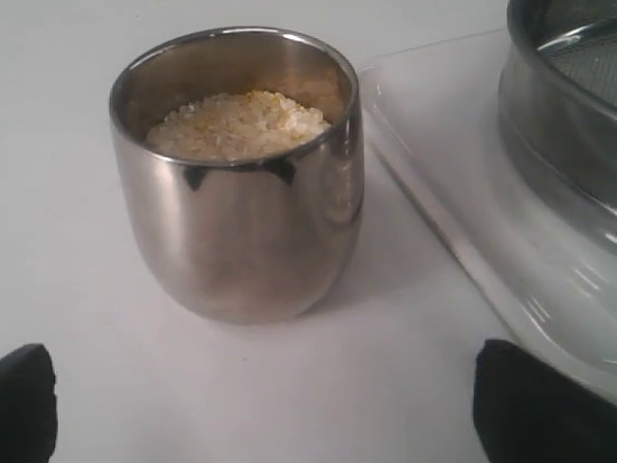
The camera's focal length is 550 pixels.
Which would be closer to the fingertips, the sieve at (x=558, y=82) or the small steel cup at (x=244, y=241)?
small steel cup
